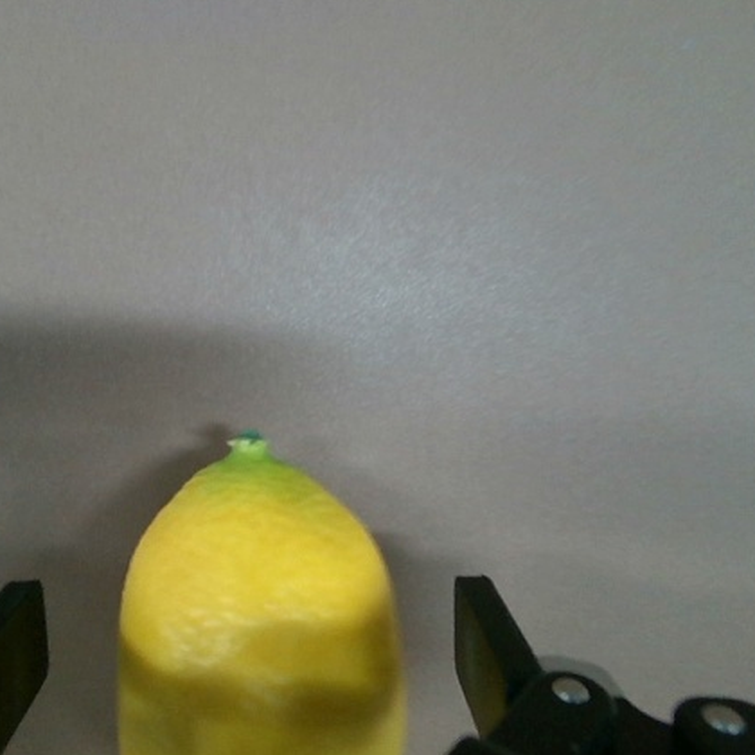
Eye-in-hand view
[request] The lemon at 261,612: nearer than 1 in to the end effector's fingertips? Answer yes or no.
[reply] No.
